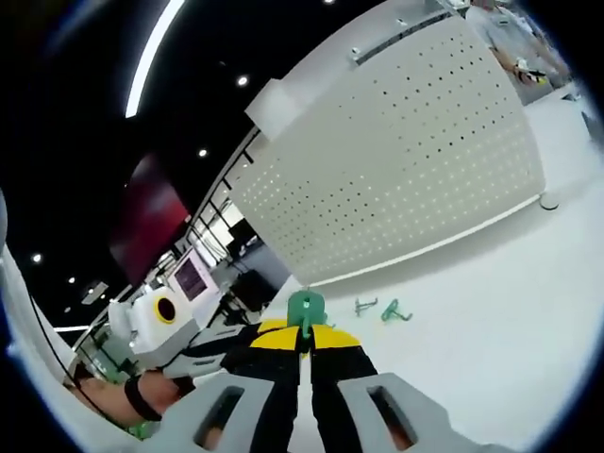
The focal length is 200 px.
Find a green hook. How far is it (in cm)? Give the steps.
Location: (306, 308)
Opposite edges: (287, 314), (326, 314)
Apparent size = 326 − 287 = 39 px
Actual size ≈ 2.6 cm
Distance from the camera = focal length × actual size / apparent size = 200 × 2.6 / 39 = 13.3 cm
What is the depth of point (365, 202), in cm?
38.0
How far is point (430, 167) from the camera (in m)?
0.285
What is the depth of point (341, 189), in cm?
39.1
